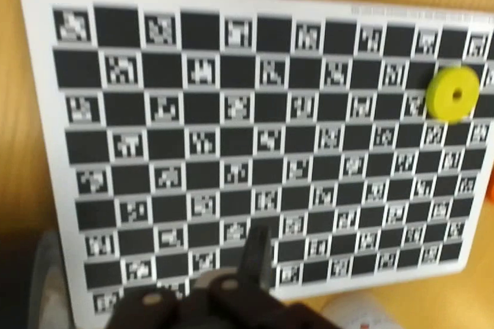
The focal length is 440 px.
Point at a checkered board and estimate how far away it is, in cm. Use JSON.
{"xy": [235, 120], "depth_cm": 25.2}
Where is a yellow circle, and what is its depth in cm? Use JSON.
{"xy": [454, 87], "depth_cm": 28.4}
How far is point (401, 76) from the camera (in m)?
0.28
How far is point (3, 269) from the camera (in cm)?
18.7
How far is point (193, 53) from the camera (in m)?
0.23
